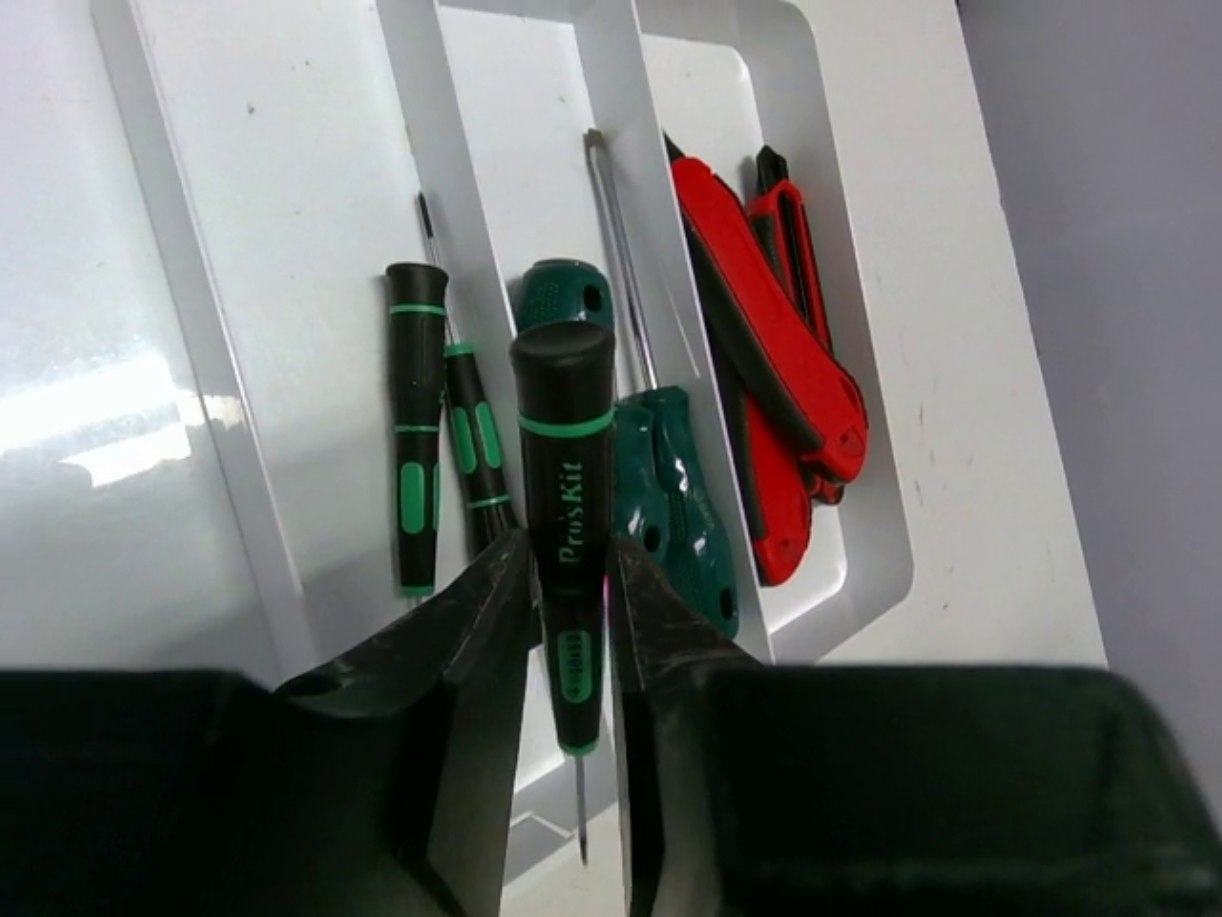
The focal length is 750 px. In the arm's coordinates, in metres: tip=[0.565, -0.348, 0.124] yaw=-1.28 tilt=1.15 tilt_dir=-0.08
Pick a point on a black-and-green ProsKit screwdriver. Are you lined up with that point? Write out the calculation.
Black-and-green ProsKit screwdriver: pixel (564, 478)
Where the gripper would land if lowered vertically: (381, 554)
Gap right in the picture ≈ -0.017 m, ignoring height (the point only appears right of the landing spot because of the viewpoint)
Gap up in the picture ≈ 0.011 m
Picture right, in the arm's axes = (cos(yaw), sin(yaw)) = (cos(-1.28), sin(-1.28)) = (0.287, -0.958)
Picture up, in the arm's axes = (-sin(yaw), cos(yaw)) = (0.958, 0.287)
Move = gap right × picture right + gap up × picture up = -0.017 × (0.287, -0.958) + 0.011 × (0.958, 0.287) = (0.006, 0.019) m
New position = tip + move = (0.565, -0.348) + (0.006, 0.019) = (0.571, -0.329) m
Distance to move = √(0.006² + 0.019²) = 0.01992 m
Lined up (within 0.02 m)? 0.01992 < 0.02, so yes
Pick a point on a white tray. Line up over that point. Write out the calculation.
White tray: pixel (884, 501)
Where the gripper would land if lowered vertically: (381, 554)
Gap right in the picture ≈ 0.227 m
Gap up in the picture ≈ 0.025 m
Picture right, in the arm's axes = (cos(yaw), sin(yaw)) = (cos(-1.28), sin(-1.28)) = (0.287, -0.958)
Picture up, in the arm's axes = (-sin(yaw), cos(yaw)) = (0.958, 0.287)
Move = gap right × picture right + gap up × picture up = 0.227 × (0.287, -0.958) + 0.025 × (0.958, 0.287) = (0.089, -0.210) m
New position = tip + move = (0.565, -0.348) + (0.089, -0.210) = (0.654, -0.558) m
Distance to move = √(0.089² + (-0.210)²) = 0.228 m
Lined up to begin with (within 0.02 m)? 0.228 ≥ 0.02, so no
